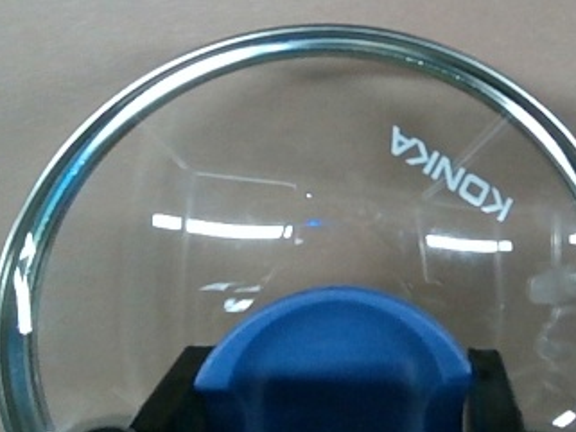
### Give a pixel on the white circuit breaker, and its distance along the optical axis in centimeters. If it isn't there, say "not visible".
not visible

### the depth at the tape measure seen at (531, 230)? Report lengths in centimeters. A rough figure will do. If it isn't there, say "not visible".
not visible

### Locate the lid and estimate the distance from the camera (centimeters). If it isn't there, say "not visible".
(309, 178), 21 centimetres

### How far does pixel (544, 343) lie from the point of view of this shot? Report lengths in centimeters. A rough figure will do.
20 centimetres

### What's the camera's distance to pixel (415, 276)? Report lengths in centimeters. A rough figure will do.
22 centimetres

